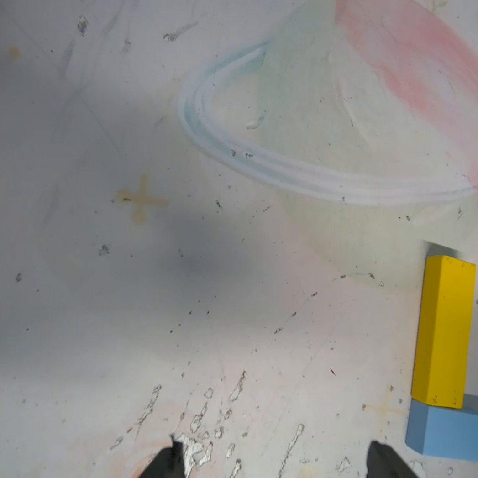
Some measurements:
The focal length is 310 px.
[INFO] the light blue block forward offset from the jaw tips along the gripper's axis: 2.7 in
